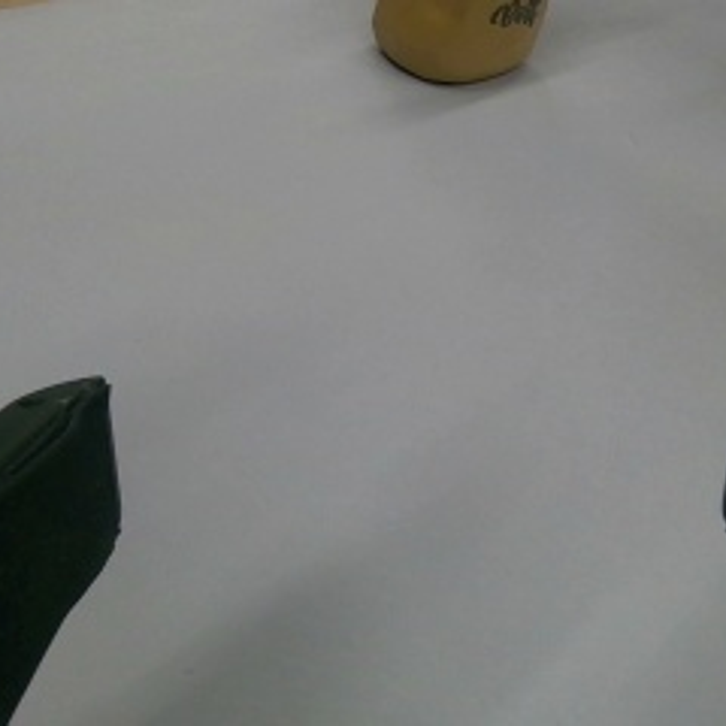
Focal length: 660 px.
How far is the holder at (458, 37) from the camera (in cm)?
32.4
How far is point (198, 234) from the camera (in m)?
0.225
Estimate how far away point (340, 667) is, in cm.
13.4
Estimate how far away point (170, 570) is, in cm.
14.4
